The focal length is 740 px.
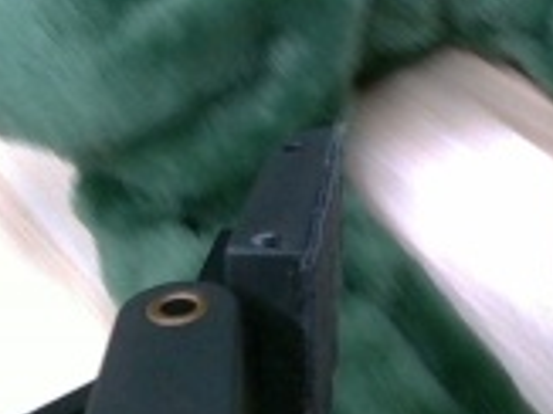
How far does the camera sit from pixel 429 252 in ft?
0.534

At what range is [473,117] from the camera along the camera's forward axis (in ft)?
0.577

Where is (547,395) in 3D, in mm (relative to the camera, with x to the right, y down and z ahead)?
(54, 37, 144)

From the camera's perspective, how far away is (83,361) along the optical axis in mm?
169

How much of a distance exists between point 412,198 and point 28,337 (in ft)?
0.296

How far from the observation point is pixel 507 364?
5.84 inches

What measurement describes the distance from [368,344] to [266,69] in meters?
0.062

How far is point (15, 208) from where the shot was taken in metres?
0.193

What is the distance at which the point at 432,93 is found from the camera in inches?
7.15

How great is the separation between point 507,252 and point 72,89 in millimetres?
95

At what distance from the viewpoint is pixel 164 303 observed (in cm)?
7.3

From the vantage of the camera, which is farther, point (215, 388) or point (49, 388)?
point (49, 388)

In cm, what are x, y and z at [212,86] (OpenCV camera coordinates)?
(-1.2, -2.4, 14.9)

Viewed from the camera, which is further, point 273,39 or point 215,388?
point 273,39

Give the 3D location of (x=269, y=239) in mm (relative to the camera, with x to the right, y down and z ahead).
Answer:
(0, 3, 76)

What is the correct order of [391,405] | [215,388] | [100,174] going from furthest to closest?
[100,174]
[391,405]
[215,388]

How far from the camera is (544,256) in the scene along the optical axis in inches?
6.15

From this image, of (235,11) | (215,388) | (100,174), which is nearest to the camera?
(215,388)

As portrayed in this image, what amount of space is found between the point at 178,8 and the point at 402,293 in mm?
67

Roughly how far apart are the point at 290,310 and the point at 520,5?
116 millimetres

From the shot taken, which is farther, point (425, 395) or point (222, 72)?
point (222, 72)

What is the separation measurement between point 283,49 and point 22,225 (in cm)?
8.2

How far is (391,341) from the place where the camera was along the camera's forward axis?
11.9cm
